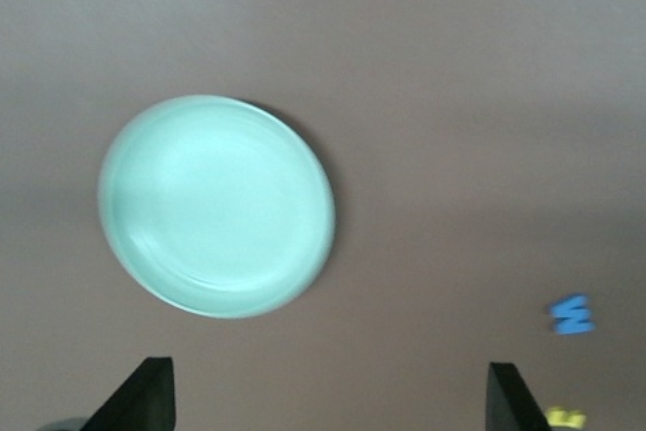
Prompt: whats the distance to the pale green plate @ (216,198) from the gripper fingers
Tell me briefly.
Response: roughly 34.2 cm

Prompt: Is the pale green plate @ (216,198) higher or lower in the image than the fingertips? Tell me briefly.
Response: In the image, the pale green plate @ (216,198) appears higher than the fingertips.

